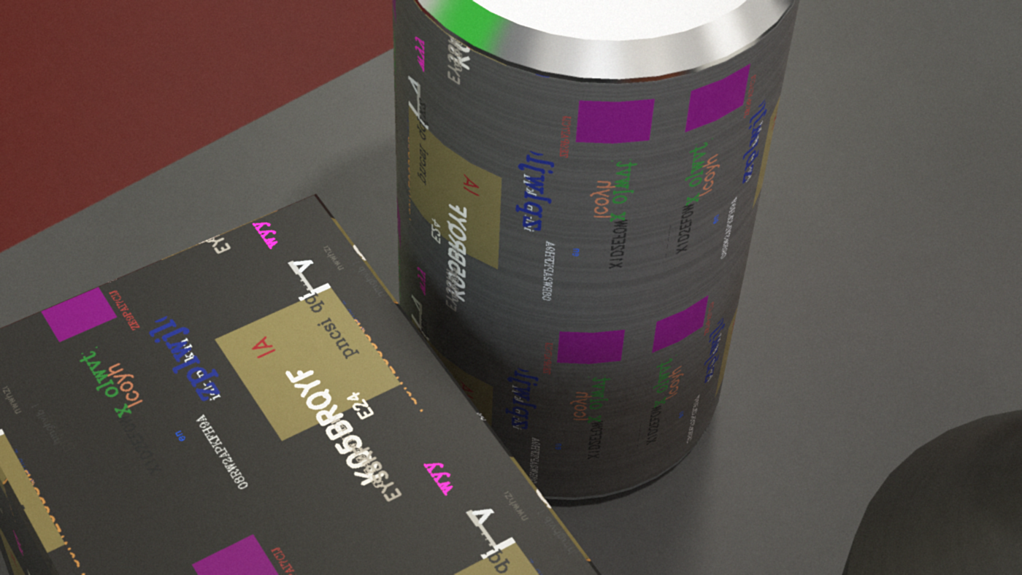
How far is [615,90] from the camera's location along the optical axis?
10.87 inches

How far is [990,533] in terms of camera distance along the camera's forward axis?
215 millimetres

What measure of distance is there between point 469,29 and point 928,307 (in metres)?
0.162

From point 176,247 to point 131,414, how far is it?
12.6cm

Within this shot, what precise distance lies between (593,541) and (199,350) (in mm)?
103

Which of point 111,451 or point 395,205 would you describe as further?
point 395,205

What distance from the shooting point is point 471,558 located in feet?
0.884

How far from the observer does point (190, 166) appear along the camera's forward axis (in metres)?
0.421

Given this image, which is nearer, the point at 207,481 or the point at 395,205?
the point at 207,481

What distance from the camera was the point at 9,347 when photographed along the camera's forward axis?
0.291m

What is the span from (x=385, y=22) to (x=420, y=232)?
3.522 ft

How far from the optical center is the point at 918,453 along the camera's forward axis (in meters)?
0.244

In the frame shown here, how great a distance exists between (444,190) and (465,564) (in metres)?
0.069

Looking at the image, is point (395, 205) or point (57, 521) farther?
point (395, 205)

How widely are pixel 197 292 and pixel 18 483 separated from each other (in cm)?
4.3

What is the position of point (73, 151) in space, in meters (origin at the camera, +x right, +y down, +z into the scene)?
(-0.303, -0.094, 1.286)

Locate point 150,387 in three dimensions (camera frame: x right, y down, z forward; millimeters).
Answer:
(-56, 15, 287)

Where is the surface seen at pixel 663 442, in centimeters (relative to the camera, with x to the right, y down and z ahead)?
(2.9, 3.0, 35.7)

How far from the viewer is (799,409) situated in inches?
15.08

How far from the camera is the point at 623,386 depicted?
1.100 feet

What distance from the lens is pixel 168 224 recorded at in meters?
0.409
